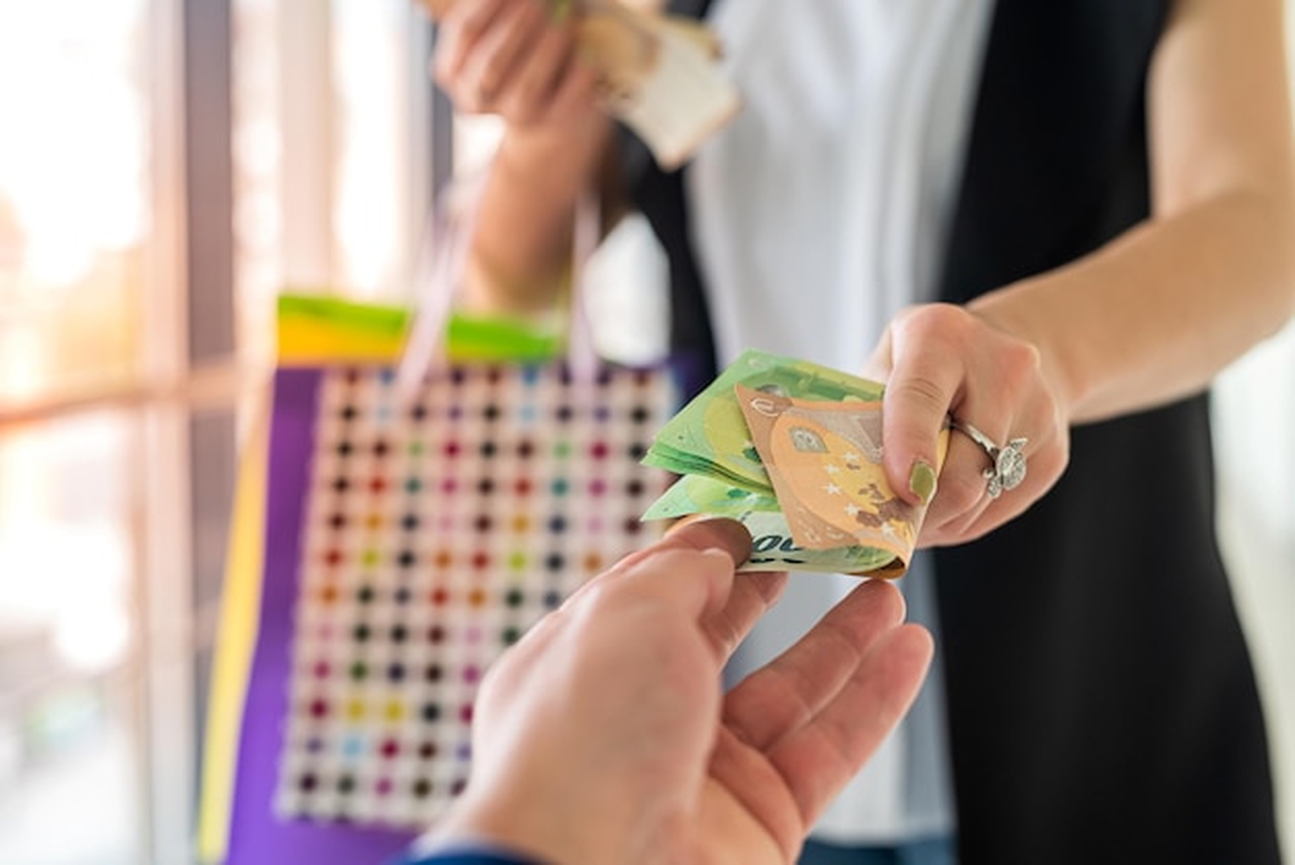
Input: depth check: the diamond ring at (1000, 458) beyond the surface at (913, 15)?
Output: No.
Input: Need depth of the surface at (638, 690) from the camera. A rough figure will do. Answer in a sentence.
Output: I'd say 20 inches.
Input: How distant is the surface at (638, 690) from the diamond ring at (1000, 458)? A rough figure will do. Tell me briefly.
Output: roughly 7 inches
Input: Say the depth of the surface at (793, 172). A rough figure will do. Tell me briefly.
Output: Depth: 36 inches.
